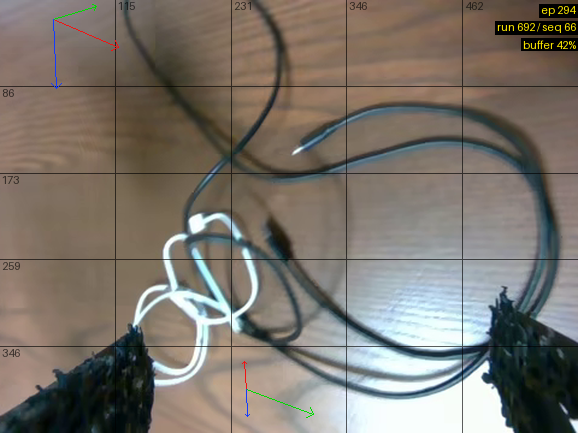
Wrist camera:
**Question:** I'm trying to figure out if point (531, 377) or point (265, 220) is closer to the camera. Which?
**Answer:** point (531, 377)

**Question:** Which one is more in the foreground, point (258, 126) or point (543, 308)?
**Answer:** point (543, 308)

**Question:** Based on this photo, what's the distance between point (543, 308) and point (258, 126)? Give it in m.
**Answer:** 0.228 m

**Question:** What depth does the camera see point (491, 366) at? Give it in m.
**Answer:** 0.092 m

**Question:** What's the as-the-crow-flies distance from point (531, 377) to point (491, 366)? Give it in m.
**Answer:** 0.017 m

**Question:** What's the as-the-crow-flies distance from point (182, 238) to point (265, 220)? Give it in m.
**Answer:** 0.096 m

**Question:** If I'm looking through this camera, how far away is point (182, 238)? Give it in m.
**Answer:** 0.363 m

